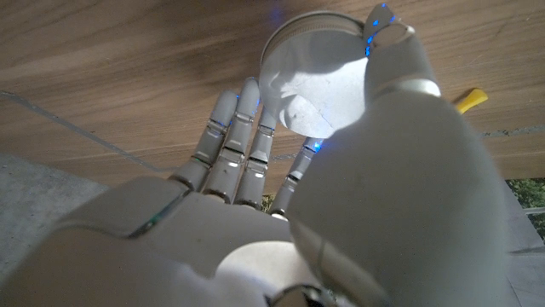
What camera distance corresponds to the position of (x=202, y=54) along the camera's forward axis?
193 millimetres

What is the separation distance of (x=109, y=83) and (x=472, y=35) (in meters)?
0.38

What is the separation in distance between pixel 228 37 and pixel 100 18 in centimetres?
10.8

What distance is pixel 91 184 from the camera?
498 millimetres

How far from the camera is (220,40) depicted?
180 millimetres

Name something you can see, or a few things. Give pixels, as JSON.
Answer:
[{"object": "lid", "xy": [311, 72]}]

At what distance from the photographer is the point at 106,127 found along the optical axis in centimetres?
30.4

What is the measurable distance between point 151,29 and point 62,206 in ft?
1.62

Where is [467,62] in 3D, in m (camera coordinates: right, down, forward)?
(0.197, -0.092, 0.195)

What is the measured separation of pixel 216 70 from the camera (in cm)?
20.9

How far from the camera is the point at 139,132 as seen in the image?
1.037ft

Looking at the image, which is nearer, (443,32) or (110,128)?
(443,32)

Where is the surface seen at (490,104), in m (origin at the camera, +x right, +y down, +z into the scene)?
(0.277, -0.067, 0.247)

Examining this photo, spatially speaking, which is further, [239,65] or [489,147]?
[489,147]

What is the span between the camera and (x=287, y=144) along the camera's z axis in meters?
0.34

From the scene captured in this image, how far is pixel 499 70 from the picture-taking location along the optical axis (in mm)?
203

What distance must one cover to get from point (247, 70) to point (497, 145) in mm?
439

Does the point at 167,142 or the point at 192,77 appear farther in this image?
the point at 167,142
